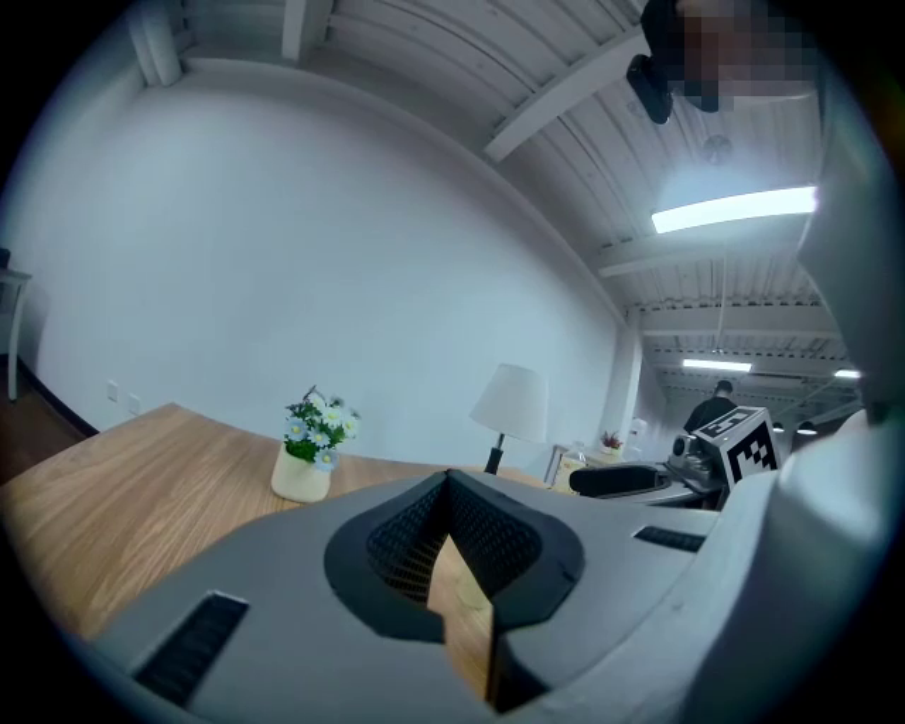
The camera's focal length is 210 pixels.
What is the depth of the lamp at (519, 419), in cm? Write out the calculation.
Real size ≈ 15.5 cm
Opposite edges: (471, 417), (546, 421)
Apparent size = √((546 - 471)² + (421 - 417)²) = 75 px
Depth = focal length × real size / apparent size = 210 × 15.5 / 75 = 43.4 cm
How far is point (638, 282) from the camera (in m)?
1.74
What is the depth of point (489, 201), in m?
1.13
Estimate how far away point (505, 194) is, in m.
1.14
